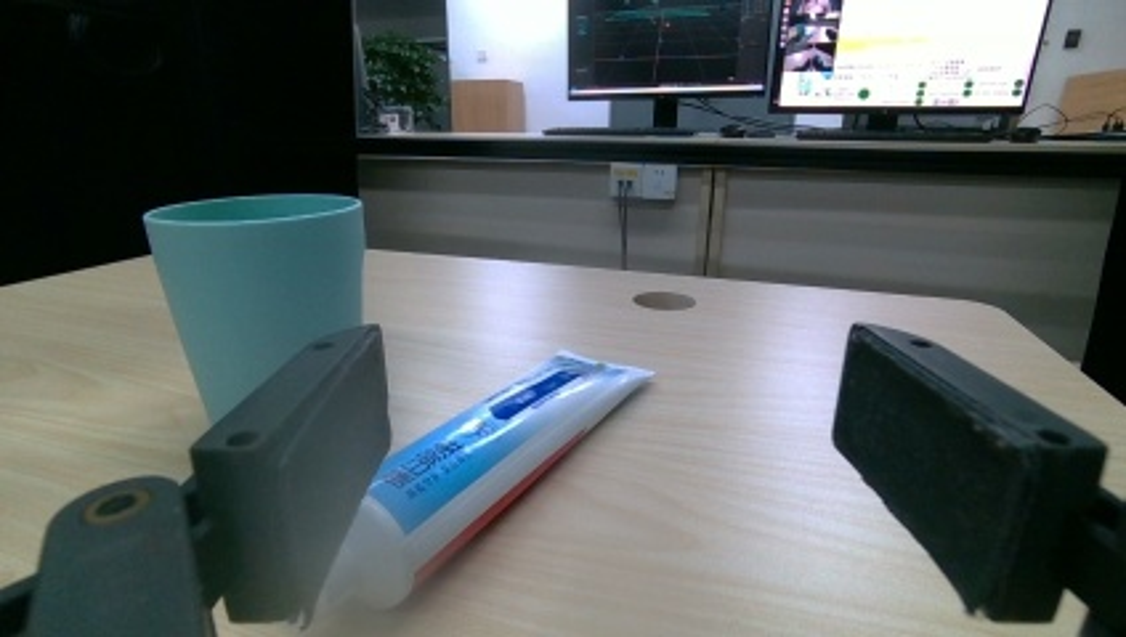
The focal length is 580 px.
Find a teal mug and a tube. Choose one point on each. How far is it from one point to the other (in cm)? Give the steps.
Teal mug: pixel (256, 256), depth: about 21.8 cm
Tube: pixel (455, 476), depth: about 18.3 cm
Difference in the image plane: about 11.1 cm
Depth difference = 21.8 - 18.3 = 3.5 cm
Distance = sqrt(difference in the image plane^2 + depth difference^2) = sqrt(11.1^2 + 3.5^2) = 11.6 cm
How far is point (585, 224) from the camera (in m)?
1.556
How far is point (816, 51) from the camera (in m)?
1.531
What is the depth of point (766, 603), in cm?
17.1
